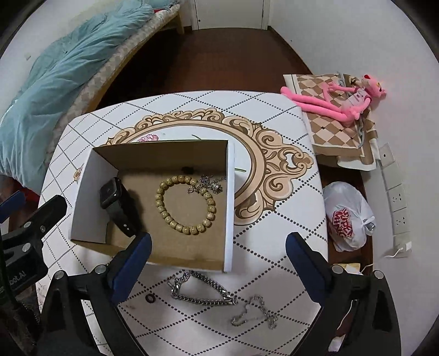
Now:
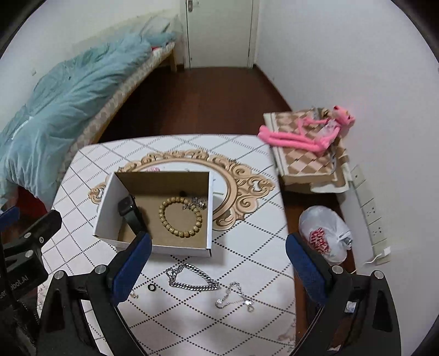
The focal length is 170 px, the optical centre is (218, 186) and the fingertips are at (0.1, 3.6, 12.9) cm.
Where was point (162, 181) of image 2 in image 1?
[160, 154]
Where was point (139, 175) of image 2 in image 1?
[128, 148]
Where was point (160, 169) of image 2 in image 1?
[159, 137]
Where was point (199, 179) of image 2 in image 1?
[212, 151]
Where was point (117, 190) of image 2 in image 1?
[99, 171]
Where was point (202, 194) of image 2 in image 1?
[215, 171]
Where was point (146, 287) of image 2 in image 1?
[143, 297]
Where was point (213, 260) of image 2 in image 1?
[230, 267]
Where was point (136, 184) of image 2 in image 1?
[126, 160]
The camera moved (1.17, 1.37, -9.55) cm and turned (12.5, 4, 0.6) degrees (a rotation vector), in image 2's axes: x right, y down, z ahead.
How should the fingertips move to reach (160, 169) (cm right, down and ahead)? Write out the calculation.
Match in image 1: (159, 137)
Lens distortion: too large to triangulate
Depth ≈ 35.4 cm
Right of the camera ≈ -12.6 cm
Down from the camera ≈ -3.7 cm
Offset = (right, down, depth) − fingertips = (-12.6, -3.7, 35.4) − (0.1, 3.6, 12.9) = (-12.7, -7.3, 22.5) cm
Would closing now pinch that exact spot? no
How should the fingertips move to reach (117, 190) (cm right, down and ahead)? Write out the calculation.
Match in image 1: (99, 171)
Lens distortion: too large to triangulate
Depth ≈ 27.1 cm
Right of the camera ≈ -18.4 cm
Down from the camera ≈ 0.8 cm
Offset = (right, down, depth) − fingertips = (-18.4, 0.8, 27.1) − (0.1, 3.6, 12.9) = (-18.5, -2.8, 14.2) cm
Would closing now pinch that exact spot? no
